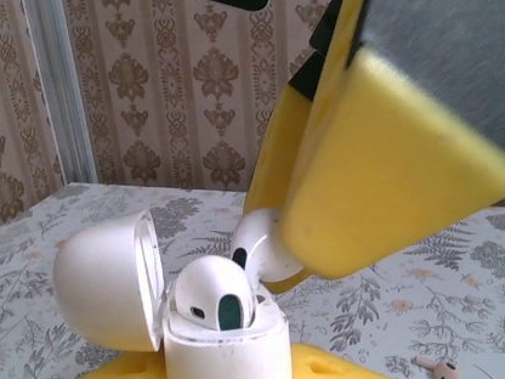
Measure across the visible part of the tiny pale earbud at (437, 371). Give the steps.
True size ≈ 2.7 cm
Edge pixels: (421, 367), (457, 376)
Apparent size = √((457 − 421)² + (376 − 367)²) = 37 px
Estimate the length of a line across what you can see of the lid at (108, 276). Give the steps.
True size ≈ 2.0 cm
Edge pixels: (108, 220), (108, 346)
Apparent size = 346 − 220 = 126 px
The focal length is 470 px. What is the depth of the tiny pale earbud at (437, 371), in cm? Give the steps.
Depth = focal length × true size / apparent size = 470 × 2.7 / 37 = 34.3 cm
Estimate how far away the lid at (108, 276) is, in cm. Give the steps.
Depth = focal length × true size / apparent size = 470 × 2.0 / 126 = 7.5 cm
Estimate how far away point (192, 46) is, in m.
0.669
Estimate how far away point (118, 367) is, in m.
0.077
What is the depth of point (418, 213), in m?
0.079
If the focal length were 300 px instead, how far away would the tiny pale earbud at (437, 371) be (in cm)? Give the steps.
Depth = focal length × true size / apparent size = 300 × 2.7 / 37 = 21.9 cm
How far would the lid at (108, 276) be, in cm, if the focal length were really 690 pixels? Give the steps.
Depth = focal length × true size / apparent size = 690 × 2.0 / 126 = 11.0 cm
